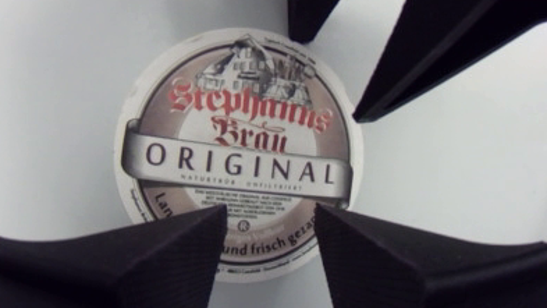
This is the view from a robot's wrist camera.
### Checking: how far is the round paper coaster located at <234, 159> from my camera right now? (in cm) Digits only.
11.8

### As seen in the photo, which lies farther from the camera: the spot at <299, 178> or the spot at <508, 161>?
spot at <508, 161>

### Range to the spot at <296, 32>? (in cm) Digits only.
12.1

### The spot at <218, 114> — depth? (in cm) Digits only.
11.6

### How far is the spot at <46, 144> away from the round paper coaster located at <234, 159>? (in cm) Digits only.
7.4

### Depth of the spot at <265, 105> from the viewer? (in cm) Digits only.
12.2

